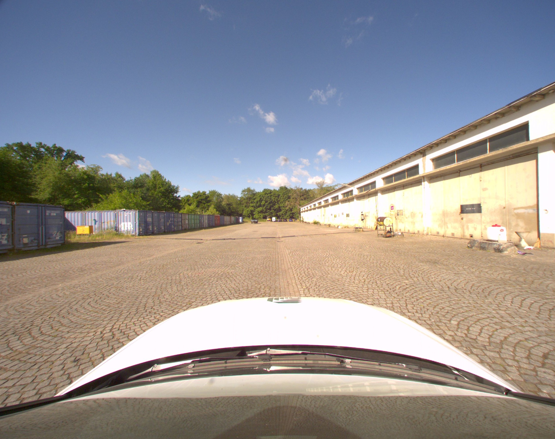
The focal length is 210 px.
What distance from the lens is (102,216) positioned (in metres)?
20.1

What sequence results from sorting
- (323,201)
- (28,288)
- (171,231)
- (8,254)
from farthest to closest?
(323,201)
(171,231)
(8,254)
(28,288)

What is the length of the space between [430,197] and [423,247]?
20.8ft

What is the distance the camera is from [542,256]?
6.21 metres

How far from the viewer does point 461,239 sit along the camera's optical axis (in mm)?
10306

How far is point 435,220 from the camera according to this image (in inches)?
510

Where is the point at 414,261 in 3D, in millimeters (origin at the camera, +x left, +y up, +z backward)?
(-4022, -1299, -6268)

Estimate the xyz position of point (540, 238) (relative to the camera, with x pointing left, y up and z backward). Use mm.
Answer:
(-9611, -722, -7688)

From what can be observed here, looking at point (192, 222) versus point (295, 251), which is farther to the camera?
point (192, 222)

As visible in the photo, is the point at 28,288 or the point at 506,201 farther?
the point at 506,201

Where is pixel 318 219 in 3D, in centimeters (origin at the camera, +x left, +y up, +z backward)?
(-864, -29, -4851)

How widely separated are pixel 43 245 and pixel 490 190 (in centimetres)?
2348

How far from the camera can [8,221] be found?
10.3 meters

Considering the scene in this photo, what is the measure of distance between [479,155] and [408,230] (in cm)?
717

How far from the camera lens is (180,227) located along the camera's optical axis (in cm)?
2971

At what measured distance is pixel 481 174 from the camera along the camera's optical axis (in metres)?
9.96

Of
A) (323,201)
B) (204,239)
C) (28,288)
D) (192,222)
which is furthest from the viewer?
(323,201)

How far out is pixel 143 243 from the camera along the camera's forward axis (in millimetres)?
14617

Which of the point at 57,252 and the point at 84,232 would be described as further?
the point at 84,232

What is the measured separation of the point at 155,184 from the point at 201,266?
6434 centimetres

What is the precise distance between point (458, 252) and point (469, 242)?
127 cm

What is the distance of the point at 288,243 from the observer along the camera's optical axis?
13083mm

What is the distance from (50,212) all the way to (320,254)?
15.8 meters
